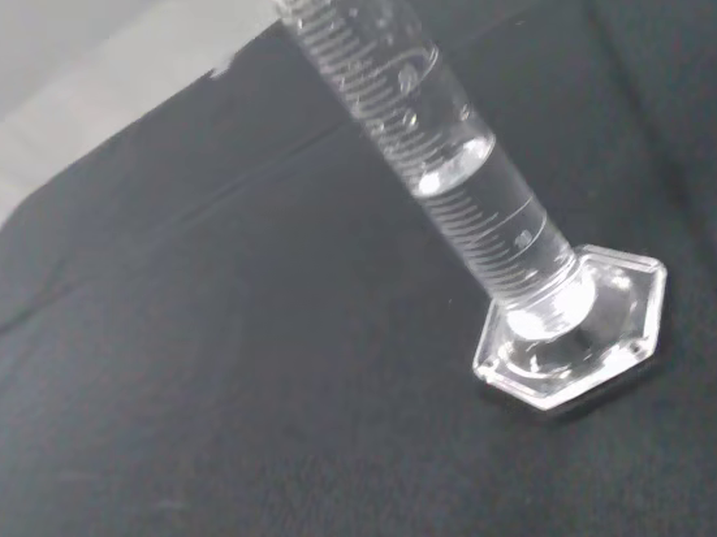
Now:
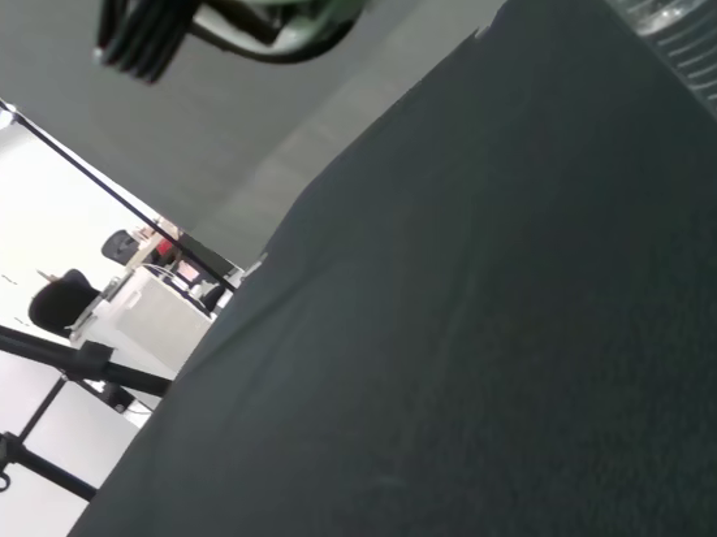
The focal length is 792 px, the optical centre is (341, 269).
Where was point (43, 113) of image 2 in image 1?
out of view
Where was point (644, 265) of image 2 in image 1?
[384, 325]
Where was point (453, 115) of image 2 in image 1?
[197, 153]
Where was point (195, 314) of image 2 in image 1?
out of view
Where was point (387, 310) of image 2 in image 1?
[146, 344]
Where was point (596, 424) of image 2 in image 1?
[354, 453]
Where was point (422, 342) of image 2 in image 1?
[189, 378]
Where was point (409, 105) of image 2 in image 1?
[145, 132]
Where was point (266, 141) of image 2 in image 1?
out of view
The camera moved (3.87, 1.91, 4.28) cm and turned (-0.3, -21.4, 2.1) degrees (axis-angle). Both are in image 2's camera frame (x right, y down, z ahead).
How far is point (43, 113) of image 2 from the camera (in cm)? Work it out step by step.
Match in image 1: out of view, so can't triangulate
Depth by eye ≈ 222.4 cm
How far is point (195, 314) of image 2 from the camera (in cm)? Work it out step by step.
Match in image 1: out of view, so can't triangulate
Depth by eye ≈ 285.0 cm
